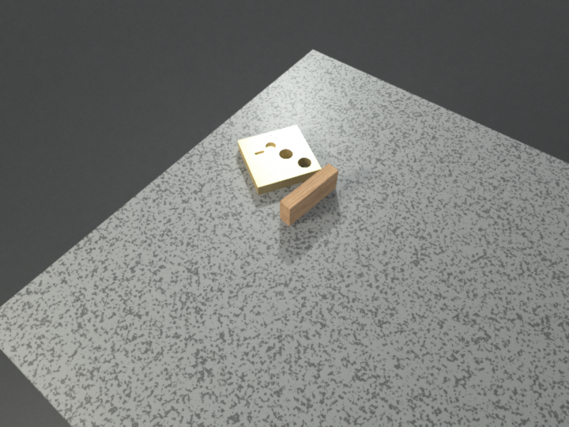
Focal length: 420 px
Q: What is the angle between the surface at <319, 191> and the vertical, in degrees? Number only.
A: 1
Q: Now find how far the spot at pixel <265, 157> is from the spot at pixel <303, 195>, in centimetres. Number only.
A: 18
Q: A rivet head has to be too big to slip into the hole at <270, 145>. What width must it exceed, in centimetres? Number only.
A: 3
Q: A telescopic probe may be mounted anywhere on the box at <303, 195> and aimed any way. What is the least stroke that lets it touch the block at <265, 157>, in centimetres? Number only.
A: 2
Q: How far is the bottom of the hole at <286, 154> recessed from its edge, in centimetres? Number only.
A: 3
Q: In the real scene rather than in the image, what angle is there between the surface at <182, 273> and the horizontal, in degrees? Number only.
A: 0
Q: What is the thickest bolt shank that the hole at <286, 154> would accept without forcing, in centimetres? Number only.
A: 4
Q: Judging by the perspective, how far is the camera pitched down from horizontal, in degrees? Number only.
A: 55
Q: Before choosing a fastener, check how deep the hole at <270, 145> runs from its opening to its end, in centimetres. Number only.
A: 1
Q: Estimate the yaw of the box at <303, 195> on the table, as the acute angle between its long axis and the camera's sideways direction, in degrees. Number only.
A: 44
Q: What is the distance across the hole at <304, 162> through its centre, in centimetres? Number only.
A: 4
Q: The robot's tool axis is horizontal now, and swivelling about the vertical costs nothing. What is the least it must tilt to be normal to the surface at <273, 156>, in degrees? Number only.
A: 90
